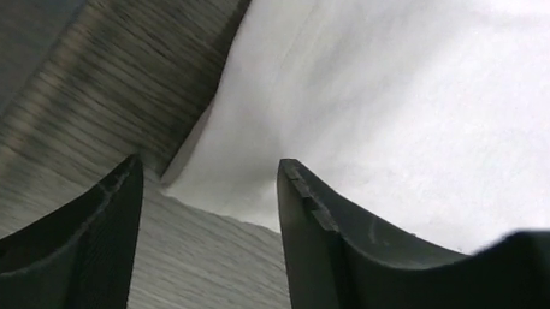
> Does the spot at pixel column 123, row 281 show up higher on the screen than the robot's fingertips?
no
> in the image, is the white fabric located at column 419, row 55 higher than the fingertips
yes
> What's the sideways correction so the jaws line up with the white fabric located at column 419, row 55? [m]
right: 0.070 metres
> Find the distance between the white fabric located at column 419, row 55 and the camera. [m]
0.159 metres
